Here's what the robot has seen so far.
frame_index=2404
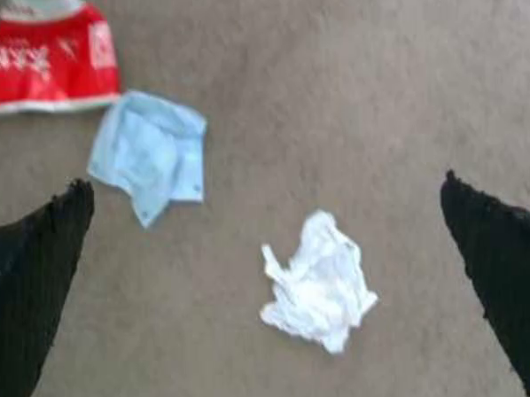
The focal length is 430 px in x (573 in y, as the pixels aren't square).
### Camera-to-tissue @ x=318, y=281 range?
0.452 m

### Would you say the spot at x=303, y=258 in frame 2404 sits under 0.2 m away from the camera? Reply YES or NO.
NO

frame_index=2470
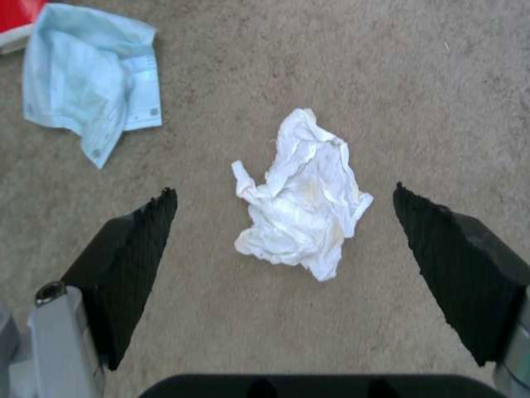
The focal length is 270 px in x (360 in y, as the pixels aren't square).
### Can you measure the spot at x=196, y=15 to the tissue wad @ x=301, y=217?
0.189 m

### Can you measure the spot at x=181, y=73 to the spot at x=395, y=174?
0.217 m

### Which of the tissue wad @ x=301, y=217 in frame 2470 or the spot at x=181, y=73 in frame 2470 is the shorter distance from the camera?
the tissue wad @ x=301, y=217 in frame 2470

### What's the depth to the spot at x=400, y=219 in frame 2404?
0.488 m

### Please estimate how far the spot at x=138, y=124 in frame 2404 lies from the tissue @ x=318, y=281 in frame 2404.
0.231 m

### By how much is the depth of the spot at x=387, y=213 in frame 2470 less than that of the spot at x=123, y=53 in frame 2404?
0.281 m

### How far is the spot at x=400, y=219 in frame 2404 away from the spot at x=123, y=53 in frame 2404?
0.358 m

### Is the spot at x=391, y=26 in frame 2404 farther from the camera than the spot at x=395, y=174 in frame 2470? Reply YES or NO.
YES

